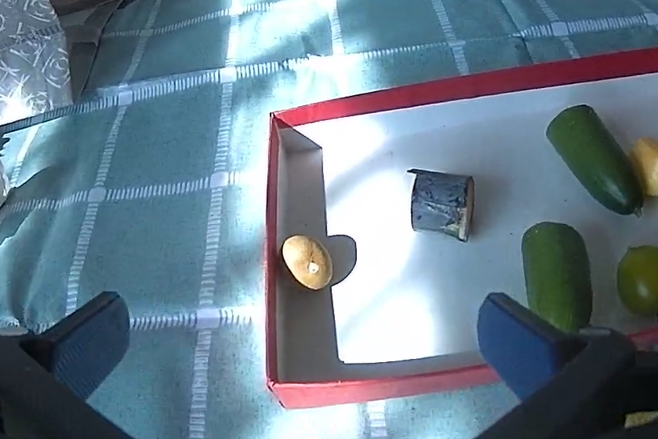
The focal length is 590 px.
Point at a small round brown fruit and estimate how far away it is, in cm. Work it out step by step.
Pixel: (307, 259)
Endpoints: (291, 236), (325, 286)
Apparent size = sqrt((325 - 291)^2 + (286 - 236)^2) = 60 px
Physical size ≈ 3.1 cm
Distance from the camera = focal length * physical size / apparent size = 590 * 3.1 / 60 = 30.5 cm
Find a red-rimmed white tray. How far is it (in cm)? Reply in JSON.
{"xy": [394, 330], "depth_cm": 28.4}
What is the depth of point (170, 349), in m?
0.300
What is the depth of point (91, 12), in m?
0.602
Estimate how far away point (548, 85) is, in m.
0.361
